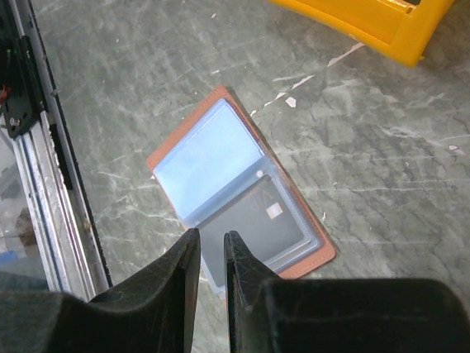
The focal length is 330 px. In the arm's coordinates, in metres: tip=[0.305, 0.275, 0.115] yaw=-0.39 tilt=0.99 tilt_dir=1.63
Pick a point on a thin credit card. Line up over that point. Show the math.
Thin credit card: pixel (259, 214)
Where the gripper would land: (292, 217)
Gap right in the picture: about -0.025 m
Gap up in the picture: about 0.001 m
Picture right, in the arm's axes = (cos(yaw), sin(yaw)) = (cos(-0.39), sin(-0.39)) = (0.925, -0.380)
Picture up, in the arm's axes = (-sin(yaw), cos(yaw)) = (0.380, 0.925)
Move = gap right * picture right + gap up * picture up = -0.025 * (0.925, -0.380) + 0.001 * (0.380, 0.925) = (-0.023, 0.010) m
Goal = tip + move = (0.305, 0.275) + (-0.023, 0.010) = (0.282, 0.285) m
Length of the move = sqrt((-0.023)^2 + 0.010^2) = 0.025 m
Lined up to begin with (within 0.02 m)? 0.025 >= 0.02, so no
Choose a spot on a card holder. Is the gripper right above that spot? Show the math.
Card holder: pixel (220, 177)
Where the gripper would land: (292, 217)
Gap right in the picture: about -0.061 m
Gap up in the picture: about 0.028 m
Picture right, in the arm's axes = (cos(yaw), sin(yaw)) = (cos(-0.39), sin(-0.39)) = (0.925, -0.380)
Picture up, in the arm's axes = (-sin(yaw), cos(yaw)) = (0.380, 0.925)
Move = gap right * picture right + gap up * picture up = -0.061 * (0.925, -0.380) + 0.028 * (0.380, 0.925) = (-0.046, 0.049) m
Goal = tip + move = (0.305, 0.275) + (-0.046, 0.049) = (0.259, 0.324) m
Length of the move = sqrt((-0.046)^2 + 0.049^2) = 0.067 m
Lined up (within 0.02 m)? 0.067 >= 0.02, so no
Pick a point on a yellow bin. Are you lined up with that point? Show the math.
Yellow bin: pixel (398, 28)
Where the gripper would land: (292, 217)
Gap right in the picture: about 0.068 m
Gap up in the picture: about 0.101 m
Picture right, in the arm's axes = (cos(yaw), sin(yaw)) = (cos(-0.39), sin(-0.39)) = (0.925, -0.380)
Picture up, in the arm's axes = (-sin(yaw), cos(yaw)) = (0.380, 0.925)
Move = gap right * picture right + gap up * picture up = 0.068 * (0.925, -0.380) + 0.101 * (0.380, 0.925) = (0.101, 0.068) m
Goal = tip + move = (0.305, 0.275) + (0.101, 0.068) = (0.406, 0.343) m
Length of the move = sqrt(0.101^2 + 0.068^2) = 0.122 m
Lined up (within 0.02 m)? 0.122 >= 0.02, so no
